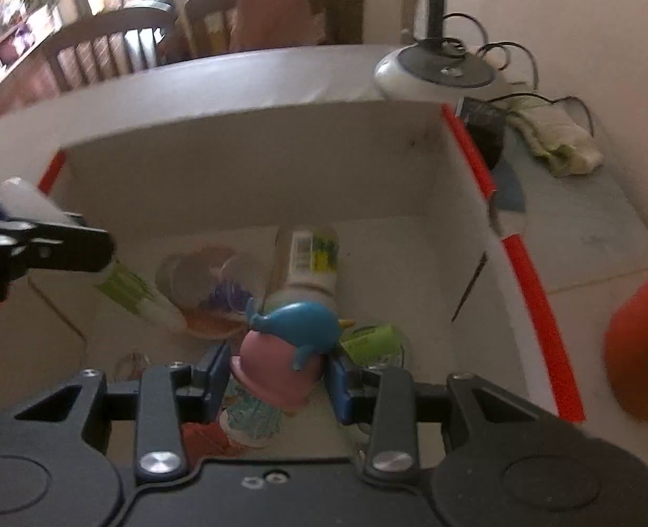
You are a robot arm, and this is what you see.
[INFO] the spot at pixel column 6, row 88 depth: 235 cm
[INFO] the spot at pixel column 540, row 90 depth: 51 cm
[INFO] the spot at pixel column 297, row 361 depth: 12 cm
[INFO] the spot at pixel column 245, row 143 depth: 25 cm
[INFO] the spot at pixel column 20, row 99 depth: 234 cm
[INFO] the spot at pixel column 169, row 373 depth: 9 cm
